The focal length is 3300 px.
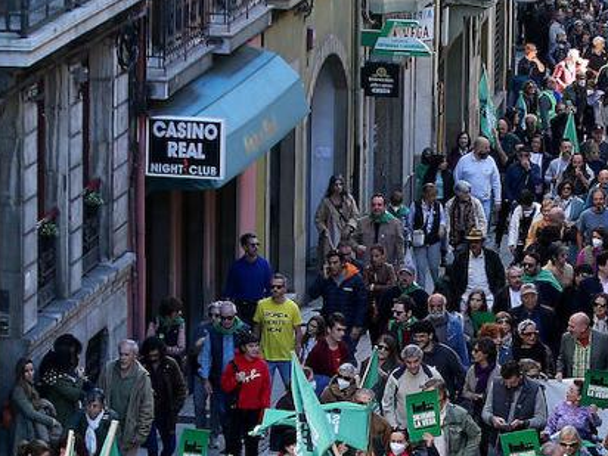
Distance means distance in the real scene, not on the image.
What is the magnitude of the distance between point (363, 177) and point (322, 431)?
22.6 m

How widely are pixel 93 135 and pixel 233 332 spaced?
296 cm

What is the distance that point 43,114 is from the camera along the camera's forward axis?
101ft

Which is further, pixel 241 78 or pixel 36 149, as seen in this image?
pixel 241 78

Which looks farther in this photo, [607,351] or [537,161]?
[537,161]

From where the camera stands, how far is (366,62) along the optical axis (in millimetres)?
46166

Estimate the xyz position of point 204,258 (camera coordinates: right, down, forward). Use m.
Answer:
(-1.14, 0.36, 37.82)

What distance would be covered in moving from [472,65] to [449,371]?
2957 cm

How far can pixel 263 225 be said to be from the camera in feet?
132

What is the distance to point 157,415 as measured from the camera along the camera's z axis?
2955cm

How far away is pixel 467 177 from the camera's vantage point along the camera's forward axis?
135 ft

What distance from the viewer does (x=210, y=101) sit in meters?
35.5

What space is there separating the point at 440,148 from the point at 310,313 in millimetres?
18494

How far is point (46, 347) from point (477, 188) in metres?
11.5

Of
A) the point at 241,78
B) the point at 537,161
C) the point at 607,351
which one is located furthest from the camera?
the point at 537,161

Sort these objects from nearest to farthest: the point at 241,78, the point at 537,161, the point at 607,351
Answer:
the point at 607,351
the point at 241,78
the point at 537,161

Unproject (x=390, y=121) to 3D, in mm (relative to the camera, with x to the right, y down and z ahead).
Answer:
(1304, -1604, 49851)

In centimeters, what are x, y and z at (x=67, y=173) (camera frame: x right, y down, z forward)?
(-226, -52, 3163)

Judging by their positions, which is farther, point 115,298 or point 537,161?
point 537,161

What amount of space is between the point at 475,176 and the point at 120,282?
8.60 m

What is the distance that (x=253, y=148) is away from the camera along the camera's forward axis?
117 feet

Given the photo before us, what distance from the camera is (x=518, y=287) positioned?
3242 cm

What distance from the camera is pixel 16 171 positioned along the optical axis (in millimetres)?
30026
